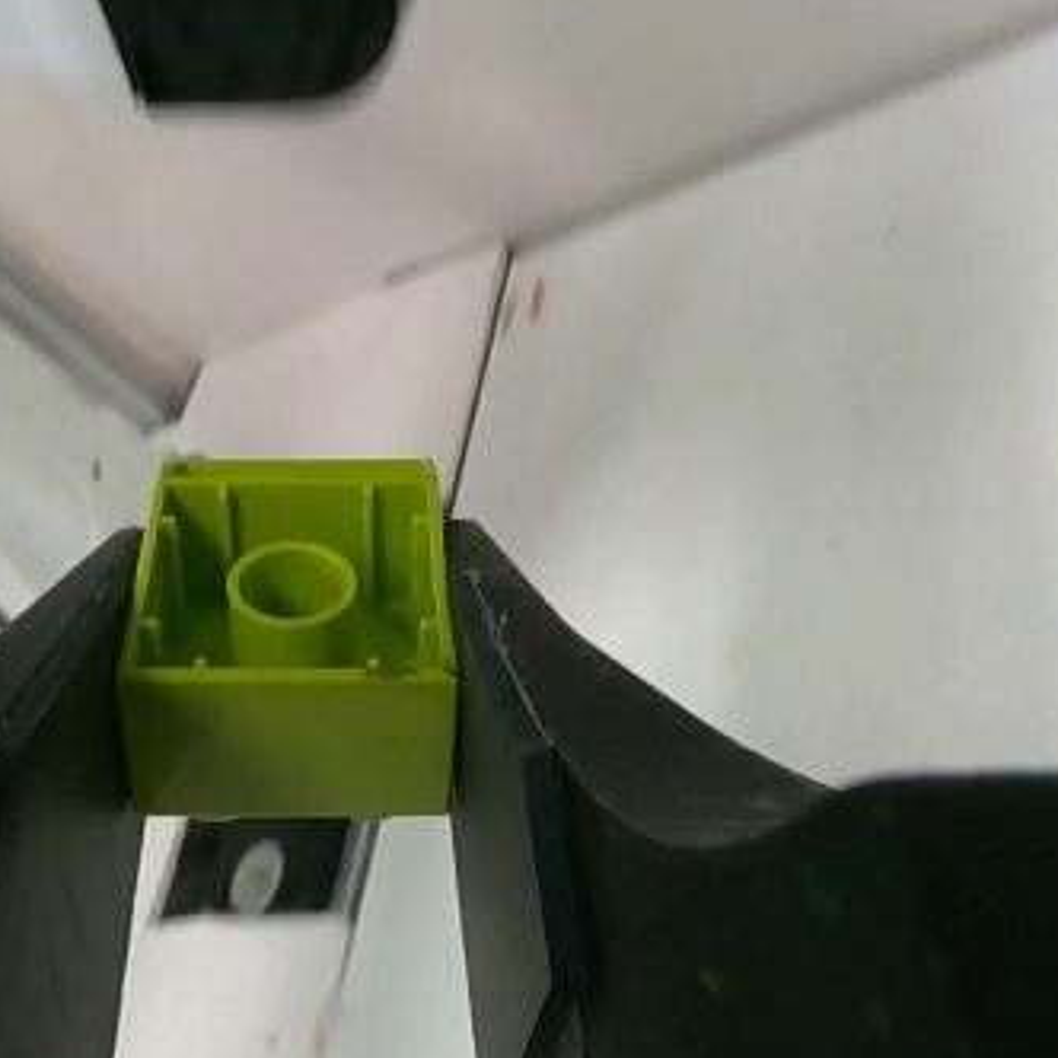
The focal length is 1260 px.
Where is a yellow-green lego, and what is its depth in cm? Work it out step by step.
Position in the image: (288, 648)
Endpoints: (286, 463), (286, 814)
Apparent size = 814 - 463 = 351 px
Real size ~ 3.8 cm
Depth = focal length * real size / apparent size = 1260 * 3.8 / 351 = 13.6 cm
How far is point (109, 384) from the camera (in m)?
0.869
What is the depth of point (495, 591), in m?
0.118
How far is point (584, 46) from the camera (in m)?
0.614
